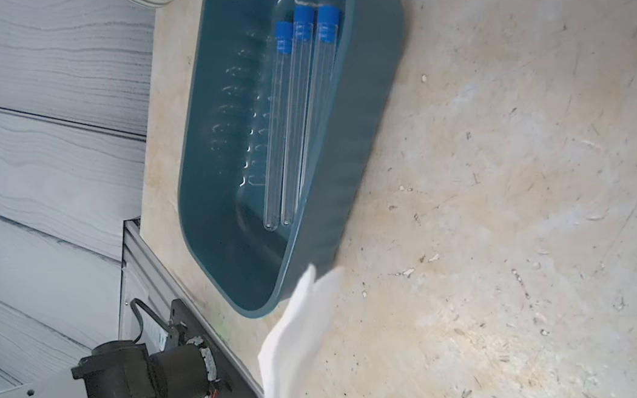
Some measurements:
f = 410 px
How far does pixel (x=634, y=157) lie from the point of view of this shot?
18.8cm
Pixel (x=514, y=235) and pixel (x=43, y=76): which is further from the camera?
pixel (x=43, y=76)
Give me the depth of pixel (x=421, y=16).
25.9cm
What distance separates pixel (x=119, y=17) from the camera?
51.5cm
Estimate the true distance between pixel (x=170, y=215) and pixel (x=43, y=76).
21.4cm
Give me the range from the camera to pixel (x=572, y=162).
20.5cm
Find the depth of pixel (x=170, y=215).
52.8cm
